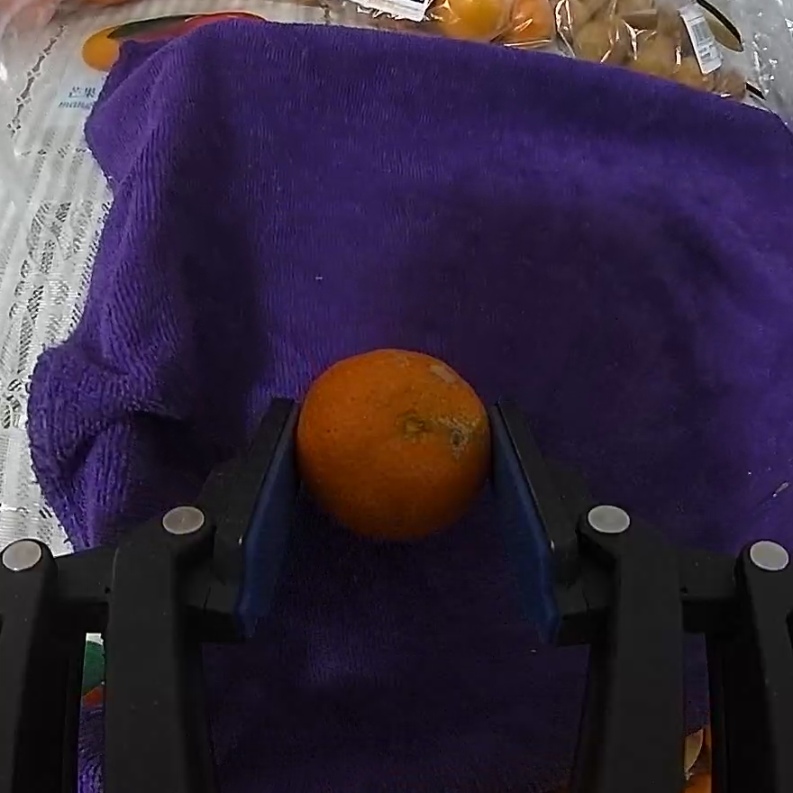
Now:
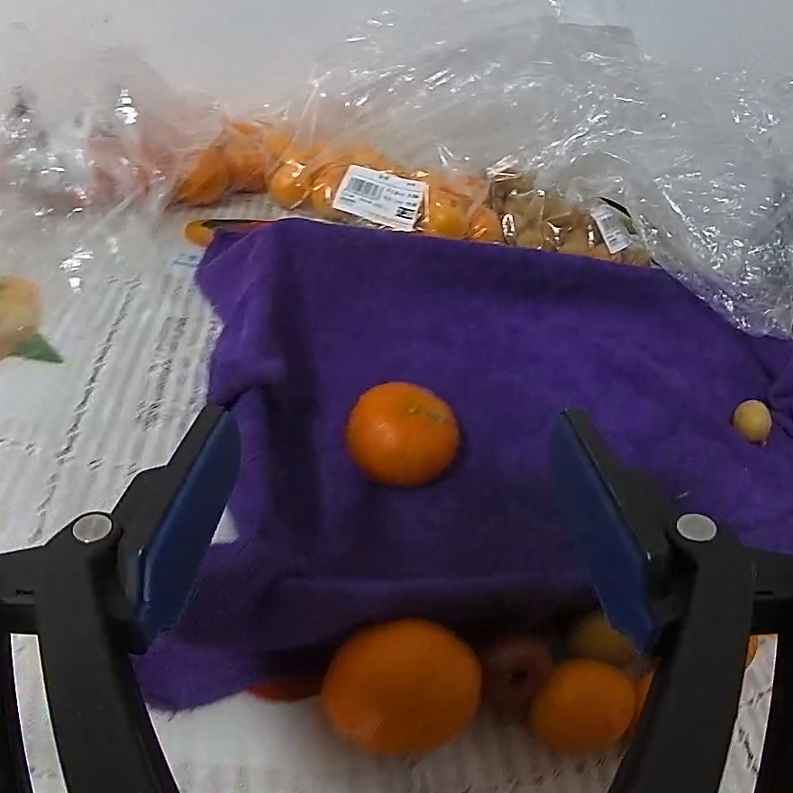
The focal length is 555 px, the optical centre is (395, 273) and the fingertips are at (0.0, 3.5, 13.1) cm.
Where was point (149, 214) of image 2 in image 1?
[27, 39]
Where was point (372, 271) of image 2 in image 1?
[359, 92]
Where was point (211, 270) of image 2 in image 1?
[104, 117]
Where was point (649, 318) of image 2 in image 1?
[747, 173]
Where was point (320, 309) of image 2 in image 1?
[271, 166]
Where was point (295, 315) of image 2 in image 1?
[221, 190]
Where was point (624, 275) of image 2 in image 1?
[727, 116]
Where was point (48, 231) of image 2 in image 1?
out of view
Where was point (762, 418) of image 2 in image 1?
out of view
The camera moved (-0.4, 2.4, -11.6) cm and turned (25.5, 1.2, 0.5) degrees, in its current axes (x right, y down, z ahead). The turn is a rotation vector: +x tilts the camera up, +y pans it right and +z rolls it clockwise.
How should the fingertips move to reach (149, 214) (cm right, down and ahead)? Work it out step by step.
Same point in image 1: (27, 39)
Lens distortion: too large to triangulate
Depth by eye: about 29.9 cm
Right of the camera: about -14.3 cm
Down from the camera: about -3.4 cm
From the fingertips = (right, down, depth) - fingertips = (-14.3, -3.4, 29.9) - (0.0, 3.5, 13.1) = (-14.3, -6.9, 16.8) cm
Between the fingers? no
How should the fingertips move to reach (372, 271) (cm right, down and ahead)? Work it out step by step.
Same point in image 1: (359, 92)
Lens distortion: small
Corrected for the turn = (359, 92) rotated by (-25.5, -1.2, -0.5) degrees = (348, 346)
Disparity in y = 346 - 271 = 75 px
Pixels from centre = 346 - 273 = 73 px
Depth = (focal length * move down - pixels from centre * move ahead) / disparity = (555 * 2.4 - 73 * (-11.6)) / 75 = (1332 - (-846.8)) / 75 = 2178.8 / 75 = 29.1 cm
Right of the camera = (x - centre x) * depth / focal length = (372 - 395) * 29.1 / 555 = -1.2 cm
Down from the camera = (y - centre y) * depth / focal length = (271 - 273) * 29.1 / 555 = -0.1 cm
From the fingertips = (right, down, depth) - fingertips = (-1.2, -0.1, 29.1) - (0.0, 3.5, 13.1) = (-1.2, -3.6, 16.0) cm
Between the fingers? no
